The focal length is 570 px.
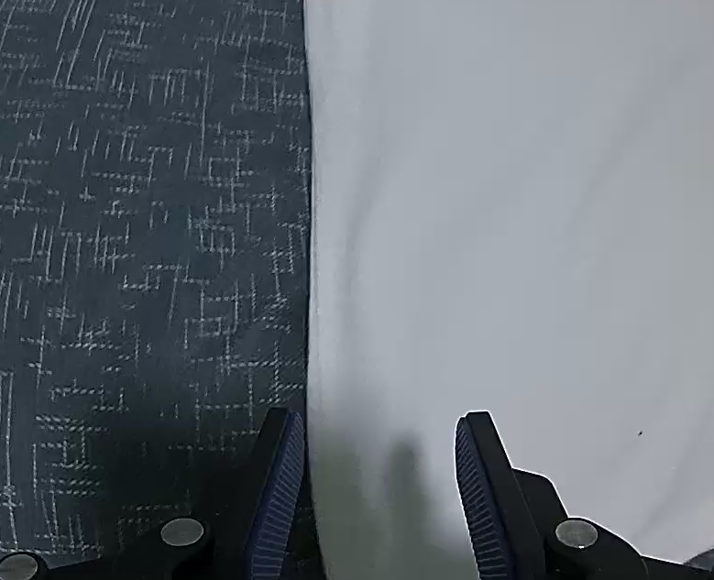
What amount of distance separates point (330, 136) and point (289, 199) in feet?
0.09

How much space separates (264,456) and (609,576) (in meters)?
0.06

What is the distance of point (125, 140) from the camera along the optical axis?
16.4 cm

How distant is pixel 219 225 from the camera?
0.545ft

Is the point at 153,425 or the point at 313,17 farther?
the point at 313,17

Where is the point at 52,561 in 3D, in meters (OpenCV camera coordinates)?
(-0.079, 0.070, 0.120)

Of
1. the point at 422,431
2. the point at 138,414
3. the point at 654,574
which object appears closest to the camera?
the point at 654,574

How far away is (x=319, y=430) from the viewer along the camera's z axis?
156mm

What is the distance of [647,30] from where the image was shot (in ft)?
0.92

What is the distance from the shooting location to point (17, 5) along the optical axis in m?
0.16

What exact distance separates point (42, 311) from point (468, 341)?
0.426ft

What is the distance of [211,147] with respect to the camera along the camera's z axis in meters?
0.17

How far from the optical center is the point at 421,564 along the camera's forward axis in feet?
0.50

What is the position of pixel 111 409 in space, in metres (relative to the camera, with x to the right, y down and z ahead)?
(-0.065, 0.032, 0.139)

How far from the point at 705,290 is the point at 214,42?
0.23 meters

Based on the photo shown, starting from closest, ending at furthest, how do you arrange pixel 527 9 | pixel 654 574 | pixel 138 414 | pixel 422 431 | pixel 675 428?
1. pixel 654 574
2. pixel 138 414
3. pixel 422 431
4. pixel 675 428
5. pixel 527 9

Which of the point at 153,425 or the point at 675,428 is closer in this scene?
the point at 153,425

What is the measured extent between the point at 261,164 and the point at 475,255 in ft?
0.26

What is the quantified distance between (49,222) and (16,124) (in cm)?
3.8

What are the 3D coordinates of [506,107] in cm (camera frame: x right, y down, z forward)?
(6.1, -7.4, 21.8)

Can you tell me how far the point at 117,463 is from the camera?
135 millimetres

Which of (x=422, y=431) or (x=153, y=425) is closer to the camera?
(x=153, y=425)

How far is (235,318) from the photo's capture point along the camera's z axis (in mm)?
159
